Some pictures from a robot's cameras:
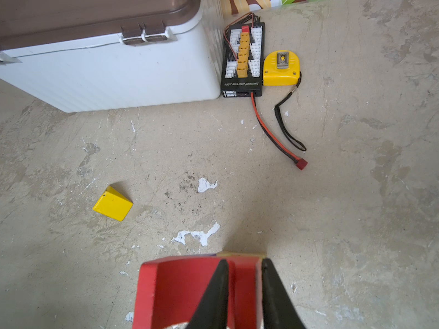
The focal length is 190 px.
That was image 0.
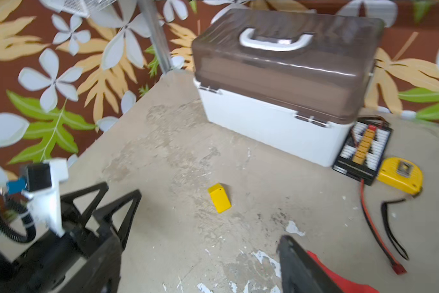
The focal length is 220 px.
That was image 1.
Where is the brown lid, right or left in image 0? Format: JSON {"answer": "left"}
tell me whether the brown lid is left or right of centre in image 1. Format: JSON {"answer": "right"}
